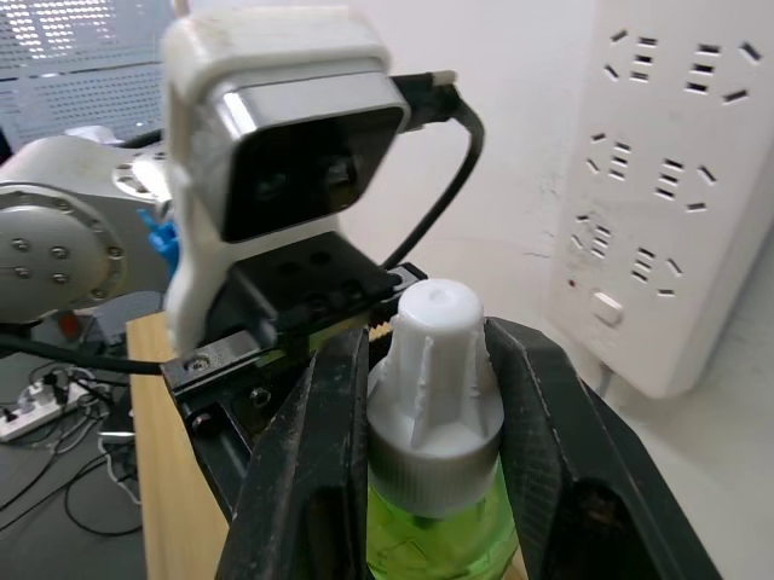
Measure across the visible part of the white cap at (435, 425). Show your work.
Physical size ≈ 4.4 cm
Opposite edges: (435, 279), (435, 517)
Size in pixels = 517 − 279 = 238 px
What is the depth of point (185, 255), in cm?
13.0
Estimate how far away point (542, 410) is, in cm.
6.7
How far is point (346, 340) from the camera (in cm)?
9.1
